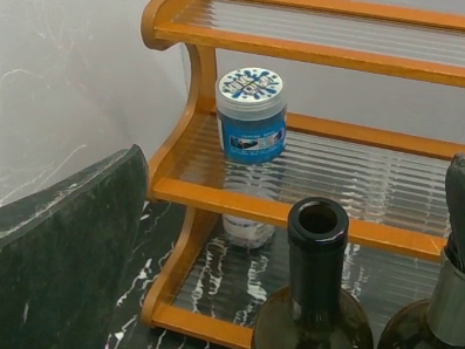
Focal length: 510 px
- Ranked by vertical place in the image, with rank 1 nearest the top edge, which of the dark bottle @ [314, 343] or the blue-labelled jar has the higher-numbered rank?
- The dark bottle.
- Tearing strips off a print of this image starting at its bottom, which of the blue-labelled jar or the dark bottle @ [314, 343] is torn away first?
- The dark bottle.
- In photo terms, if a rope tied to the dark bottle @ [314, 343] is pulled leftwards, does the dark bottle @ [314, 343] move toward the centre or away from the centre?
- Toward the centre.
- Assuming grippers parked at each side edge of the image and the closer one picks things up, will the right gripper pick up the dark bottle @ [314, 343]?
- Yes.
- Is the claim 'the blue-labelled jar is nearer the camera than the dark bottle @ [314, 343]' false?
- Yes.
